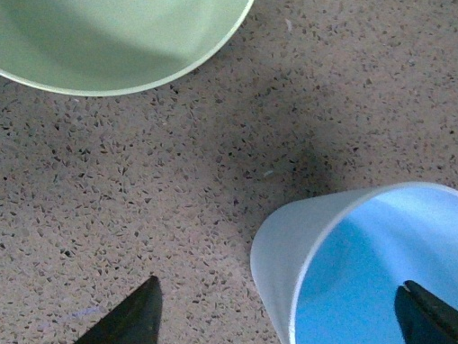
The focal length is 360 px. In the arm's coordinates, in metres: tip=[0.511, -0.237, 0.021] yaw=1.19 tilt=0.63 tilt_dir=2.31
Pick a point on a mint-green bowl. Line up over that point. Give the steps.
Mint-green bowl: at (76, 44)
Going straight down, the gripper lands at: (275, 291)
Gap right in the picture ≈ -0.063 m
Gap up in the picture ≈ 0.092 m
Picture right, in the arm's axes = (cos(yaw), sin(yaw)) = (cos(1.19), sin(1.19)) = (0.372, 0.928)
Picture up, in the arm's axes = (-sin(yaw), cos(yaw)) = (-0.928, 0.372)
Move = gap right × picture right + gap up × picture up = -0.063 × (0.372, 0.928) + 0.092 × (-0.928, 0.372) = (-0.109, -0.024) m
Target = tip + move = (0.511, -0.237) + (-0.109, -0.024) = (0.402, -0.261) m
Length of the move = √((-0.109)² + (-0.024)²) = 0.112 m
Lined up before the move (within 0.02 m)? 0.112 ≥ 0.02, so no
